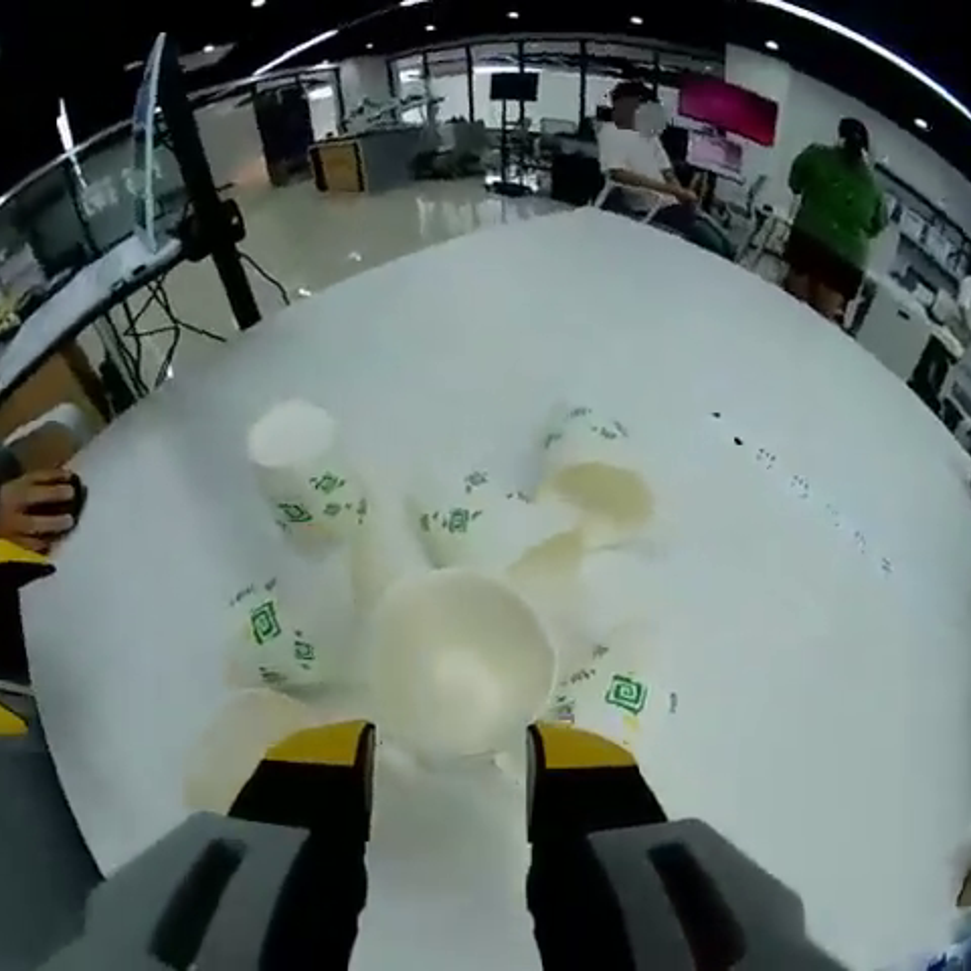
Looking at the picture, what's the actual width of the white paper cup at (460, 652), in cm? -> 6.8 cm
